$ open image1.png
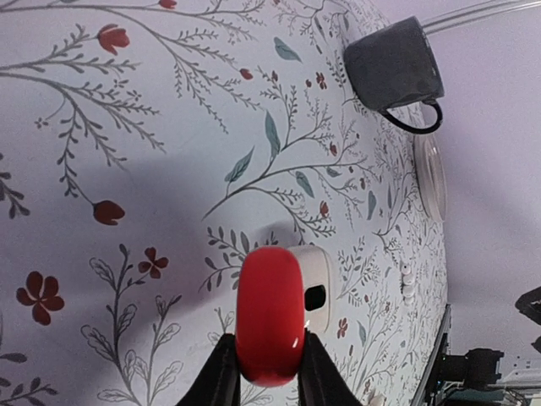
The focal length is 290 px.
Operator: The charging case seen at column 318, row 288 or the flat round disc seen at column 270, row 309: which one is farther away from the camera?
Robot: The charging case
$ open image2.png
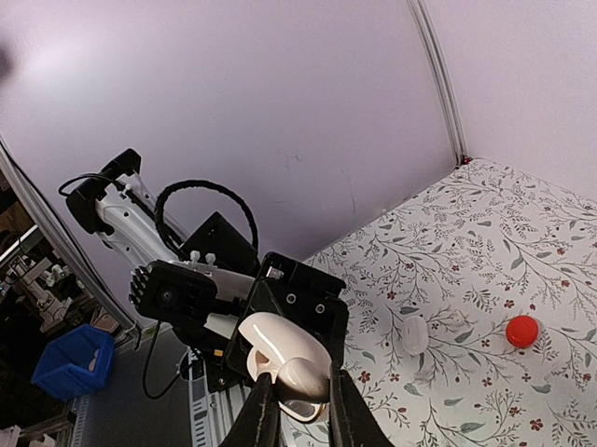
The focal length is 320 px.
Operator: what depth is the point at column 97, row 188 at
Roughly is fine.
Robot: 32 cm
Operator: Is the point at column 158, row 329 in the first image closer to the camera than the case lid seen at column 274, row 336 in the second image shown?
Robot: Yes
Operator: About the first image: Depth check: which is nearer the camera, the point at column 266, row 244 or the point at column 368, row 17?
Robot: The point at column 266, row 244
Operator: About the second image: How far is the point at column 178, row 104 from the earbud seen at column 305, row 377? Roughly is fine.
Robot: 64 cm
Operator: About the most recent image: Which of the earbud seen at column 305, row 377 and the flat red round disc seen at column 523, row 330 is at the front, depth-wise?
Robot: The earbud
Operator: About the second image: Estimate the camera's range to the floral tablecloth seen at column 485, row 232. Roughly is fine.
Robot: 55 cm
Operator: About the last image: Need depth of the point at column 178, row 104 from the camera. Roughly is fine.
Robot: 60 cm
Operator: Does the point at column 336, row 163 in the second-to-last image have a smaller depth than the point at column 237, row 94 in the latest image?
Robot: Yes
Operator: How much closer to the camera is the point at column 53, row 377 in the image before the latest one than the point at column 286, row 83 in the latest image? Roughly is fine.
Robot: 58 cm
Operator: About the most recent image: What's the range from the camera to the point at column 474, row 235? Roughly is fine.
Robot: 56 cm
